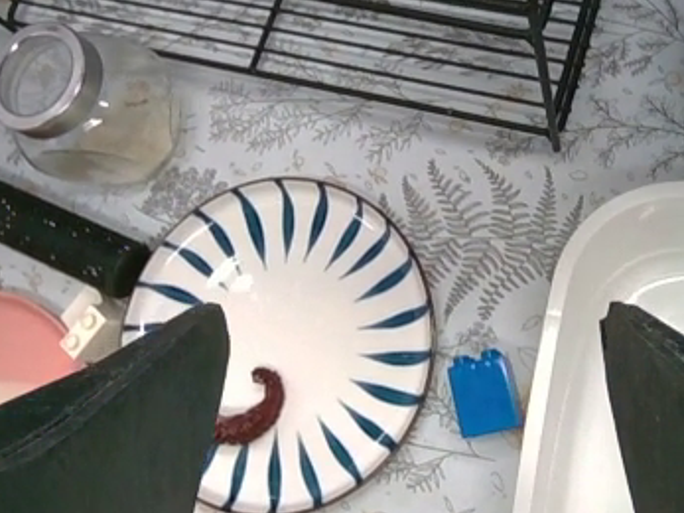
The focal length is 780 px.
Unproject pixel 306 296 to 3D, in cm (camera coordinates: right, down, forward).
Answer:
(-2.1, 2.4, 48.4)

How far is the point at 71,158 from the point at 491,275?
0.264m

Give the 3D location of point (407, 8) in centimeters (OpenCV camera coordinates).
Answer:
(4.3, -16.3, 50.3)

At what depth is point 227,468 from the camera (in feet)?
1.554

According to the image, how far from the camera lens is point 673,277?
1.365ft

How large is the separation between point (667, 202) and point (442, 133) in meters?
0.164

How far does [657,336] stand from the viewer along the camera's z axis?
0.118 m

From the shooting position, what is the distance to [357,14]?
52.0cm

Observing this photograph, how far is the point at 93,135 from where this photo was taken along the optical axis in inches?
18.56

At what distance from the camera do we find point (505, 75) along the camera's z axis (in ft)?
1.562

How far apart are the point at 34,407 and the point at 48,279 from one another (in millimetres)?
486

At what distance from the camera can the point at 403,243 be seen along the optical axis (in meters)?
0.466

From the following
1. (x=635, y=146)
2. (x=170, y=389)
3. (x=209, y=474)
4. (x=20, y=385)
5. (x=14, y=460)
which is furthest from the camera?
(x=20, y=385)

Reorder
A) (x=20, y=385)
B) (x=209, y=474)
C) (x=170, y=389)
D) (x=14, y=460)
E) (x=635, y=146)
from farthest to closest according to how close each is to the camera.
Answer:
(x=20, y=385), (x=209, y=474), (x=635, y=146), (x=170, y=389), (x=14, y=460)

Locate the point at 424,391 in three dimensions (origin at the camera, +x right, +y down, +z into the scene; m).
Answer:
(0.048, 0.077, 0.443)

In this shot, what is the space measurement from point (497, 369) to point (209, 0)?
33.7cm

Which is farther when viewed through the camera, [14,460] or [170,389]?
[170,389]

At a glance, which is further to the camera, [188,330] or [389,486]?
[389,486]

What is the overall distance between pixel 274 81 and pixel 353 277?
15.2 centimetres

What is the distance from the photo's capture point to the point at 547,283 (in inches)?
17.44

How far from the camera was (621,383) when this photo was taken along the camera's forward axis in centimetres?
13.4

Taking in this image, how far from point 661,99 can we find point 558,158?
0.070 metres
